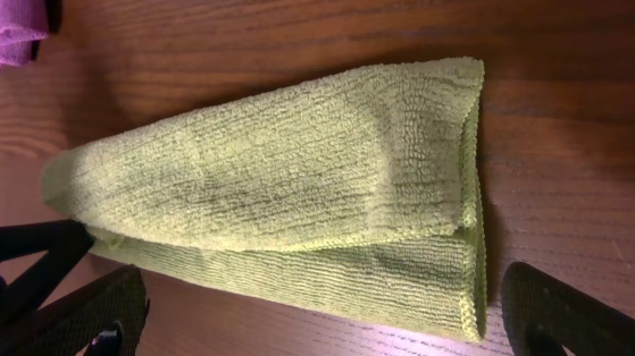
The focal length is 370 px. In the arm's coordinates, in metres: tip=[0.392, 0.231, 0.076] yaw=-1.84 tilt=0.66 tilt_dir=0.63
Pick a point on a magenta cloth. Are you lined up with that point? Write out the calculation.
Magenta cloth: pixel (1, 6)
Where the gripper would land if lowered vertically: (392, 244)
Error right in the picture ~ -0.333 m
Error up in the picture ~ 0.152 m
Picture right, in the arm's axes = (cos(yaw), sin(yaw)) = (cos(-1.84), sin(-1.84)) = (-0.266, -0.964)
Picture up, in the arm's axes = (-sin(yaw), cos(yaw)) = (0.964, -0.266)
Move = error right * picture right + error up * picture up = -0.333 * (-0.266, -0.964) + 0.152 * (0.964, -0.266) = (0.235, 0.281) m
Goal = tip + move = (0.392, 0.231) + (0.235, 0.281) = (0.627, 0.512) m
Distance to move = sqrt(0.235**2 + 0.281**2) = 0.366 m
Lined up (within 0.02 m)? 0.366 >= 0.02, so no
